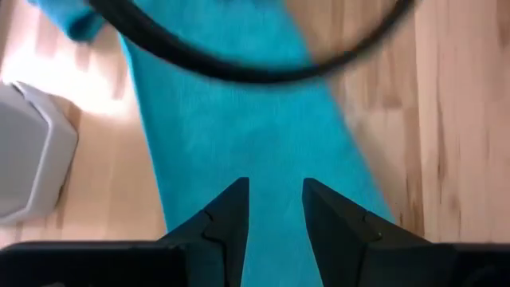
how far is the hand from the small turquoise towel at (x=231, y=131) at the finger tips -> 9.0 cm in a straight line.
